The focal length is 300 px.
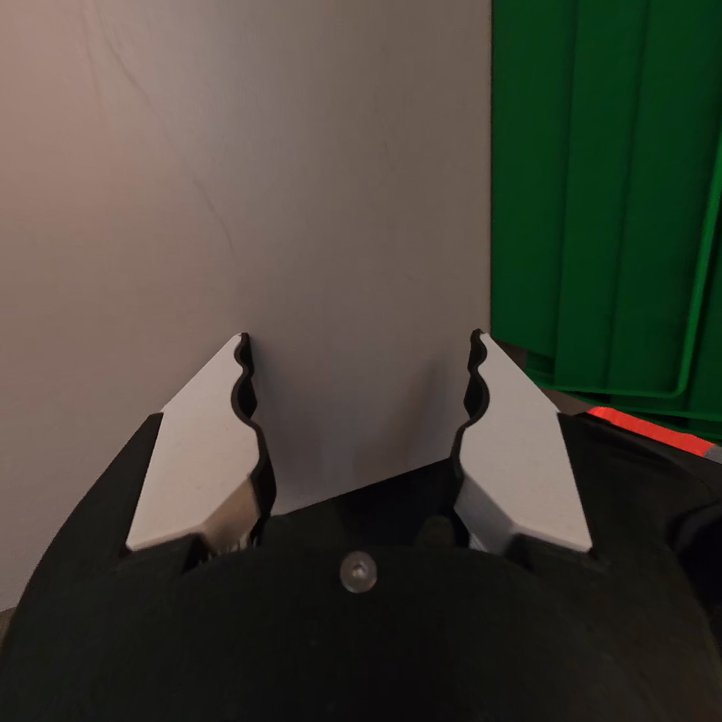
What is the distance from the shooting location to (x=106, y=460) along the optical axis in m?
0.134

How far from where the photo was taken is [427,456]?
0.649 ft

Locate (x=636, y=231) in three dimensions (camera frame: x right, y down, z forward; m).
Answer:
(0.098, -0.046, 0.108)

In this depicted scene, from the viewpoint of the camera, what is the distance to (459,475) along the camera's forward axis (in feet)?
0.227

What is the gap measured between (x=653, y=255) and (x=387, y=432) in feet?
0.462

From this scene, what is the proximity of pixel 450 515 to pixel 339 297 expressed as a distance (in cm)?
14.1

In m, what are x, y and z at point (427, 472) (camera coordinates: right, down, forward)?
(0.043, 0.073, 0.197)

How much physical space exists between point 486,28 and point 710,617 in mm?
316

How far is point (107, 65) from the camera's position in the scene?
10.8 cm

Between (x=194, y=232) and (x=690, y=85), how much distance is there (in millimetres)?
174

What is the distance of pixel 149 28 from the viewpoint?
11.0 centimetres

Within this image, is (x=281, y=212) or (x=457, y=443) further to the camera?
(x=281, y=212)

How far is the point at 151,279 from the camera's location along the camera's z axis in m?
0.126

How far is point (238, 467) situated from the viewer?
70mm

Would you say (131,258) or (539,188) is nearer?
(131,258)

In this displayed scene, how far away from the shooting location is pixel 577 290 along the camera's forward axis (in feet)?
0.429

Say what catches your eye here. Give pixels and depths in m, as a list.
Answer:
- table (234, 195): 0.131 m

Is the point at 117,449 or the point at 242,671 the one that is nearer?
the point at 242,671
